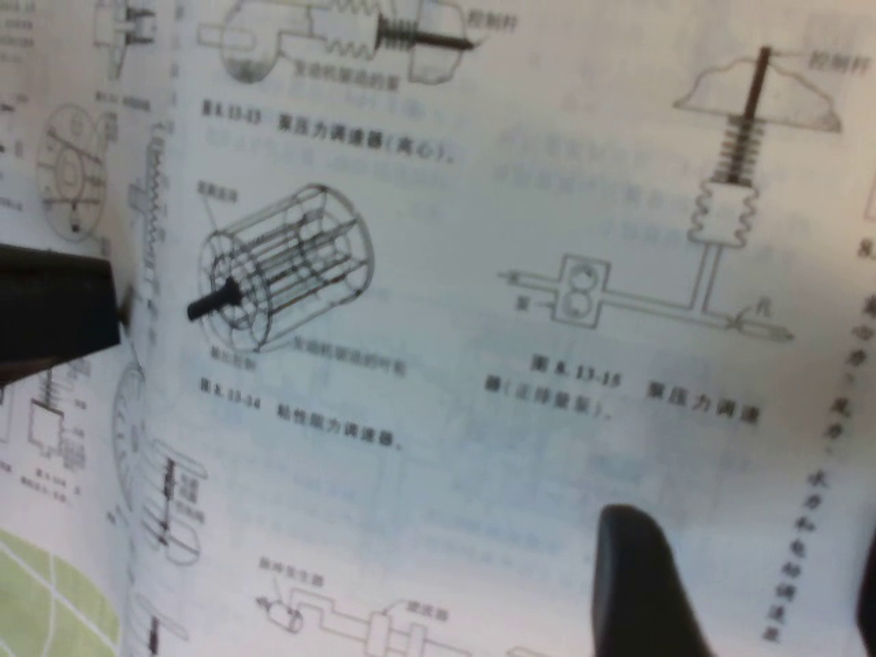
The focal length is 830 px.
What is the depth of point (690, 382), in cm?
11.7
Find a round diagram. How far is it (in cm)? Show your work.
Position in the image: (71, 170)
Edge pixels: (71, 106), (71, 240)
Span in pixels = 240 - 106 = 134 px
True span ≈ 2.7 cm
Distance = focal length * true span / span in pixels = 830 * 2.7 / 134 = 16.7 cm
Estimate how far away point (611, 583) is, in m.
0.10
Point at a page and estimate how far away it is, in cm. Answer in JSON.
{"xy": [518, 267], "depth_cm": 12.3}
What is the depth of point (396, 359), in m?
0.13
